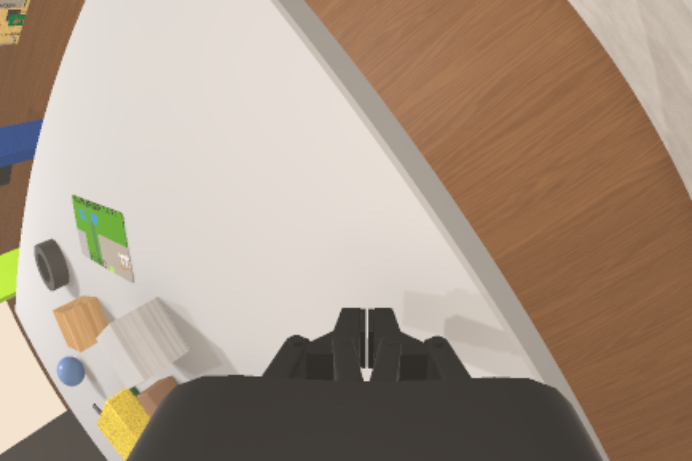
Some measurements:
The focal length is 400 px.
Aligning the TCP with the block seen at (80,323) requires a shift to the left.
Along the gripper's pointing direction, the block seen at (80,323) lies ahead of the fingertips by 11 cm.
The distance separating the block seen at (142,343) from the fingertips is 16 cm.
